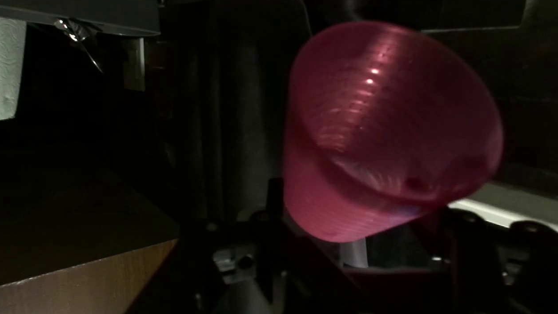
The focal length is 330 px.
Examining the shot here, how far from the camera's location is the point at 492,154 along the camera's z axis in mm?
109

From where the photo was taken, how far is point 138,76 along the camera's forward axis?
0.732 m

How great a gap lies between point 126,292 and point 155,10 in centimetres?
45.2

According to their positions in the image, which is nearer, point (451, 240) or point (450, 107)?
point (451, 240)

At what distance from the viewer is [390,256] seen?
1.613 feet

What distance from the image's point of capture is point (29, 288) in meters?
0.461

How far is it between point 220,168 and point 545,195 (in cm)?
29.6

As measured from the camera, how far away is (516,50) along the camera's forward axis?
23.2 centimetres

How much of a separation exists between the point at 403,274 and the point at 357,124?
0.089 meters

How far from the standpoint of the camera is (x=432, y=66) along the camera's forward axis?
0.423ft

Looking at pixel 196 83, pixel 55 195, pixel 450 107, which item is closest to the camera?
pixel 450 107

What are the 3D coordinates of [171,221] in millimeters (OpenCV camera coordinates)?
(-218, 131, 667)

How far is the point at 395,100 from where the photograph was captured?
14.7 centimetres

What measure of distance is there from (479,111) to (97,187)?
885 millimetres

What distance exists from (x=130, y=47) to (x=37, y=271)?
0.493 m

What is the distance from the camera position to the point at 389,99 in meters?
0.148

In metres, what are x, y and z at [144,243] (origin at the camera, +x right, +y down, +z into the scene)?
(-0.235, 0.152, 0.573)

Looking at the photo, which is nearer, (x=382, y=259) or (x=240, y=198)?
(x=240, y=198)

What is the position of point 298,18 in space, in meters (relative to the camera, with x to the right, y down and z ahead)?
(0.014, -0.098, 0.231)

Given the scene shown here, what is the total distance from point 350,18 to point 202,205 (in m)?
0.298

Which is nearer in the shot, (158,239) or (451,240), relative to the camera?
(451,240)

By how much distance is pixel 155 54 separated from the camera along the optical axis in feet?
2.164

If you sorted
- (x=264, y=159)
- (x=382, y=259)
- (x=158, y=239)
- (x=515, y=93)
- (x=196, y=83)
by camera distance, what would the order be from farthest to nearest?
(x=158, y=239)
(x=382, y=259)
(x=196, y=83)
(x=264, y=159)
(x=515, y=93)
